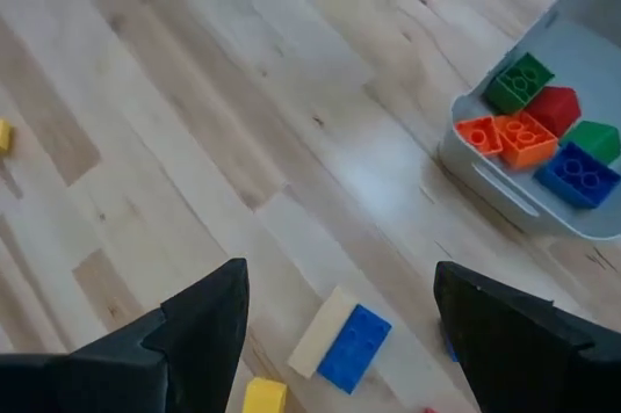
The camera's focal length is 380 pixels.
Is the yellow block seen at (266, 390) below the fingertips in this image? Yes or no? Yes.
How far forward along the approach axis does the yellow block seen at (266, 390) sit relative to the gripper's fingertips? 13.7cm forward.
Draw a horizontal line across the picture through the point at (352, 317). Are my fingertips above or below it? The fingertips appear above the point at (352, 317) in the picture.
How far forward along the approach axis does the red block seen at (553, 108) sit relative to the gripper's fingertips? 22.5cm forward.
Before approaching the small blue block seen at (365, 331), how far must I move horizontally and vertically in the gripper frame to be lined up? It's 3.4cm right and 14.2cm down in the gripper's frame.
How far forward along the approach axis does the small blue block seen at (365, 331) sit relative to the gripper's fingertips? 15.5cm forward.
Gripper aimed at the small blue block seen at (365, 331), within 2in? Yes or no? No
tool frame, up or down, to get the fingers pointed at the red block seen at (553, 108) To aim directly at the red block seen at (553, 108), the end effector must shift, in its own frame, up.
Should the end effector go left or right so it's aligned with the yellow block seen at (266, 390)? That's left.
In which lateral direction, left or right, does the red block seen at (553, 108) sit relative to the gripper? For the red block seen at (553, 108), it's right.
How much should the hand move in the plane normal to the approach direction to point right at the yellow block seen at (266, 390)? The alignment correction needed for the yellow block seen at (266, 390) in gripper coordinates is 4.6cm left and 18.5cm down.
